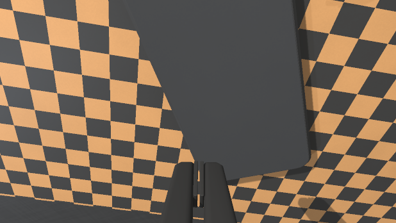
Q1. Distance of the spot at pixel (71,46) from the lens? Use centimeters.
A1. About 14 centimeters

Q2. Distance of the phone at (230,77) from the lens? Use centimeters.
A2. About 14 centimeters

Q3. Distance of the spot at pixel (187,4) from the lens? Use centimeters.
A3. About 12 centimeters

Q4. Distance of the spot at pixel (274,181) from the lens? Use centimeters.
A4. About 20 centimeters

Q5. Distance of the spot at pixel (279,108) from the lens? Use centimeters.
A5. About 15 centimeters

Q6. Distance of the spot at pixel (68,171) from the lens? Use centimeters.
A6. About 20 centimeters

